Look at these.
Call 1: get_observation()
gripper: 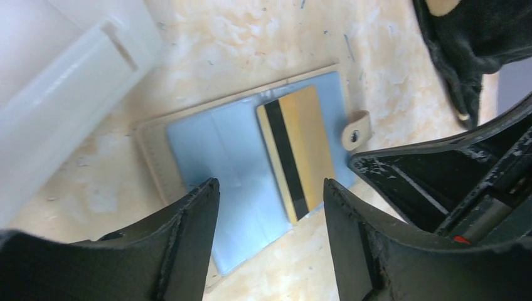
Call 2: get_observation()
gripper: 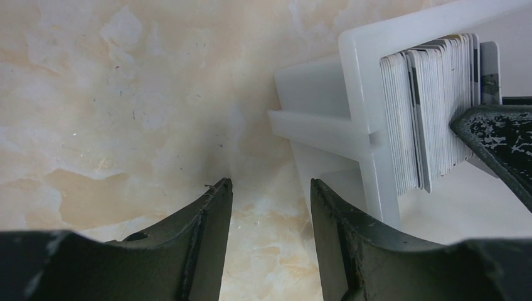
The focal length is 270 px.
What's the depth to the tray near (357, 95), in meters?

Approx. 0.084 m

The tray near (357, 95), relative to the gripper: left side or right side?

Right

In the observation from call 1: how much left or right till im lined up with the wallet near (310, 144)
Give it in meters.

Right: 0.029 m

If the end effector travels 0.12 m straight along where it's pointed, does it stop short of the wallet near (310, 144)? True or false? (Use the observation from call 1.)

False

